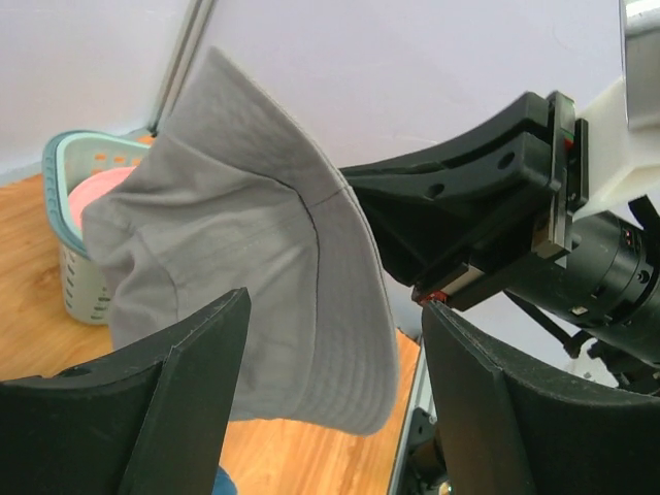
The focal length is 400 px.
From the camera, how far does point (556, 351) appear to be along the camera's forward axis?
2.628 feet

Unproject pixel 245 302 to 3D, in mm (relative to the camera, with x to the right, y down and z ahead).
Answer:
(-32, 18, 144)

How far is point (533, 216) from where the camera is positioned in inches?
6.15

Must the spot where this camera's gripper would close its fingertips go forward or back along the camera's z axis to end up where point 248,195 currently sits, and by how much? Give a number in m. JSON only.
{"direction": "forward", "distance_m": 0.043}

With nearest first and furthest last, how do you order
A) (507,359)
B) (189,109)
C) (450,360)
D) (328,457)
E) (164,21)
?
(507,359) < (450,360) < (189,109) < (328,457) < (164,21)

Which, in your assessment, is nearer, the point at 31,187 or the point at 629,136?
the point at 629,136

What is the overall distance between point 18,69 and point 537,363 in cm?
65.4

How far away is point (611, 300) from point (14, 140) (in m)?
0.72

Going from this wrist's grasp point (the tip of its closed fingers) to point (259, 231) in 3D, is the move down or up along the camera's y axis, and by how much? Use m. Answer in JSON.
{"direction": "up", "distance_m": 0.028}

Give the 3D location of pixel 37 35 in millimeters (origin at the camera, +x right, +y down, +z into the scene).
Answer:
(-369, -266, 491)

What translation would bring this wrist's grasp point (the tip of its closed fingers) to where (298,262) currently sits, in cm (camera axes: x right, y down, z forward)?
(-1.7, -1.3, 4.6)

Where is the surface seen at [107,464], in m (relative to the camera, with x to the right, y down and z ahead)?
(-0.037, 0.034, 0.064)

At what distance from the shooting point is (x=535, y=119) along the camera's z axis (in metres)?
0.16

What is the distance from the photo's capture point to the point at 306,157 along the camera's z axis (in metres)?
0.17

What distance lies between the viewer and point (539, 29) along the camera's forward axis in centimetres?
57.4

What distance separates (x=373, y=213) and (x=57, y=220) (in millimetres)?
343

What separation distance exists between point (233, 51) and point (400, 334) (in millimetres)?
639

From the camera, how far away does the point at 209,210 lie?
0.20 m

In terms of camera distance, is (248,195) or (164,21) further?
(164,21)

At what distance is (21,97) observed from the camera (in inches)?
20.82

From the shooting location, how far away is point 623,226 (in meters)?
0.18

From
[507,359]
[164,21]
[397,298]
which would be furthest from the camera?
[397,298]

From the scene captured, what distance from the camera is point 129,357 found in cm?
8.2

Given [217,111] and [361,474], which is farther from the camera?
[361,474]

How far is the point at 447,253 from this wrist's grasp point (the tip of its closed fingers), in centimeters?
6.9

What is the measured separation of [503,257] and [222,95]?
0.14 metres
